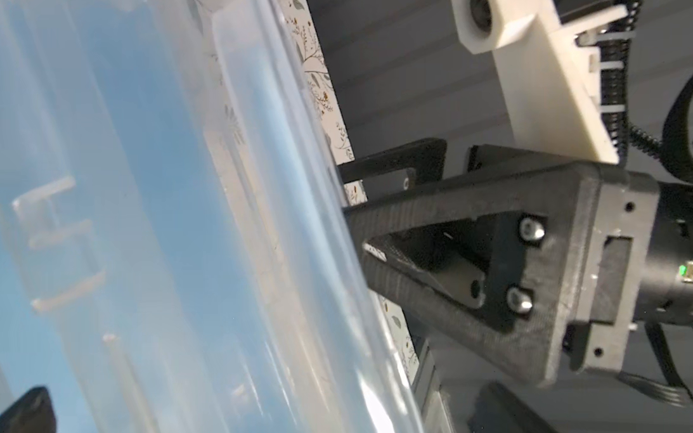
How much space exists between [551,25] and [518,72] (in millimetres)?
24

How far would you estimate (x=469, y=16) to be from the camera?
185 millimetres

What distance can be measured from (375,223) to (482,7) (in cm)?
9.8

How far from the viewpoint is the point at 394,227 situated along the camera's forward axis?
0.15 m

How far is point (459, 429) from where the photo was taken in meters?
0.73

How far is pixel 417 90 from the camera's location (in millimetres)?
611

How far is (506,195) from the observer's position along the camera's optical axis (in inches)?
5.69

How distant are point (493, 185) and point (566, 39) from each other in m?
0.07

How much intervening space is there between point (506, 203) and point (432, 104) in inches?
19.30

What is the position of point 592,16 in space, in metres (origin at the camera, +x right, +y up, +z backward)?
(0.089, 0.071, -0.172)

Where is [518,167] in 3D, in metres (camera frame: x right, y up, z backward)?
(0.053, 0.016, -0.150)

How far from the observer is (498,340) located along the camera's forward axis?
15.1 centimetres

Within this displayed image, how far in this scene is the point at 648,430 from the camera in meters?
0.65

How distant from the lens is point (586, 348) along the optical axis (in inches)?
6.27

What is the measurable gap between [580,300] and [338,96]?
54.1cm

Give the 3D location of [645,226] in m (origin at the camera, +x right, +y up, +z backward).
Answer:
(0.091, -0.001, -0.156)

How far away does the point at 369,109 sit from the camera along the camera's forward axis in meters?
0.64
